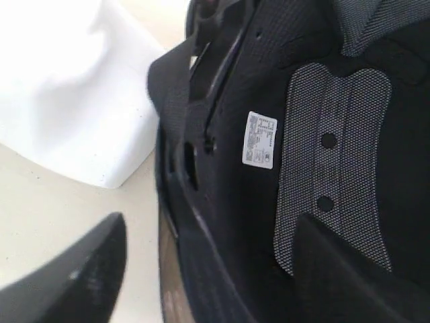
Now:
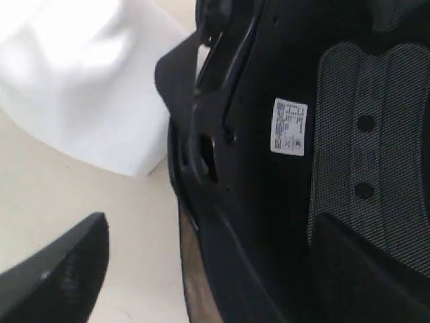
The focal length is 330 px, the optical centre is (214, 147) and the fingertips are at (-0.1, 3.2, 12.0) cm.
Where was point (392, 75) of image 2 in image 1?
[354, 97]
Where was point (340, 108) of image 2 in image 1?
[307, 125]
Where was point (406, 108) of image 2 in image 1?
[364, 128]
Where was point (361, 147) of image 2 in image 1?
[323, 162]
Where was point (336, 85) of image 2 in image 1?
[305, 102]
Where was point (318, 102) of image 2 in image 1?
[287, 118]
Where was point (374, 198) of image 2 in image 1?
[334, 212]
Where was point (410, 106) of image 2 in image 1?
[368, 127]
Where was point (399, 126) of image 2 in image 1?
[357, 144]
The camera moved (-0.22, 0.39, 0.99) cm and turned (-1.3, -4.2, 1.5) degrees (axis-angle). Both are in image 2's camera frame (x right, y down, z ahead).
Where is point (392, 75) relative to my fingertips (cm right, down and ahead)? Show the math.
Match in image 1: (354, 97)
Lens distortion: small
Corrected for the turn = (354, 97) rotated by (1.3, 4.2, -1.5) degrees = (383, 83)
Disparity in x = 383 − 392 = -9 px, too small to triangulate
Estimated depth ≈ 23.8 cm
Right of the camera ≈ 12.7 cm
Down from the camera ≈ -5.1 cm
From the fingertips = (right, down, depth) − fingertips = (12.7, -5.1, 23.8) − (-0.1, 3.2, 12.0) = (12.8, -8.3, 11.8) cm
Between the fingers? no
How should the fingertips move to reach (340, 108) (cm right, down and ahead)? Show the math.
Match in image 1: (307, 125)
Lens distortion: small
Corrected for the turn = (307, 125) rotated by (1.3, 4.2, -1.5) degrees = (333, 114)
Disparity in x = 333 − 340 = -7 px, too small to triangulate
Estimated depth ≈ 24.2 cm
Right of the camera = (x − centre x) × depth ÷ focal length = (340 − 214) × 24.2 ÷ 330 = 9.2 cm
Down from the camera = (y − centre y) × depth ÷ focal length = (108 − 147) × 24.2 ÷ 330 = -2.9 cm
From the fingertips = (right, down, depth) − fingertips = (9.2, -2.9, 24.2) − (-0.1, 3.2, 12.0) = (9.3, -6.1, 12.2) cm
Between the fingers? no
